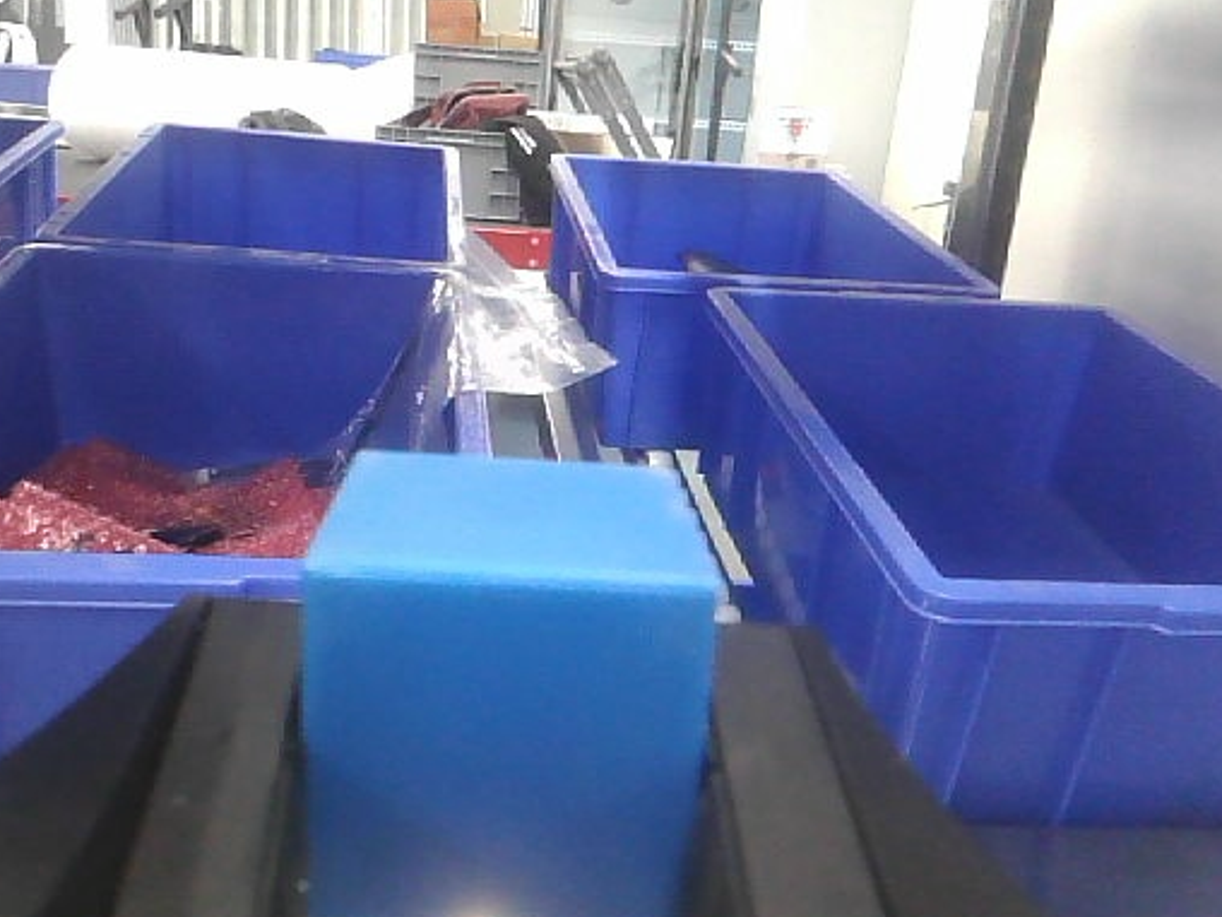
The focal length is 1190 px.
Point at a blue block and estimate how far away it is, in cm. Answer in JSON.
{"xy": [508, 617], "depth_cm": 9.2}
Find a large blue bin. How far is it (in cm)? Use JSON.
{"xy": [999, 497], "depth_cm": 100.3}
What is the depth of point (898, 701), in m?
0.61
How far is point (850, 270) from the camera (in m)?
1.26
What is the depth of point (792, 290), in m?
0.98
